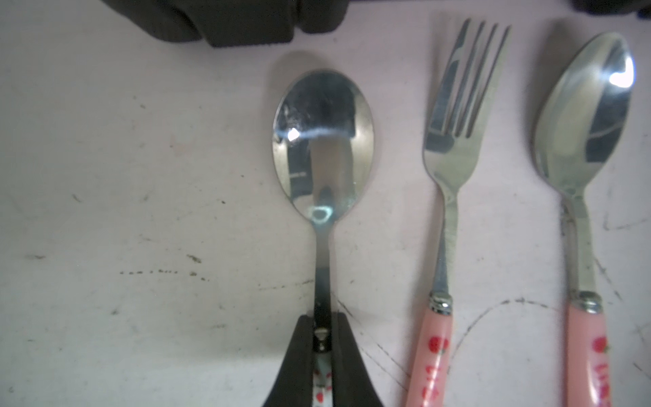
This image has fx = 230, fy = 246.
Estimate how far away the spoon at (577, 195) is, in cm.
8.9
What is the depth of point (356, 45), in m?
0.086
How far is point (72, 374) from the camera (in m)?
0.094
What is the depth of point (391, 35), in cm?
8.6
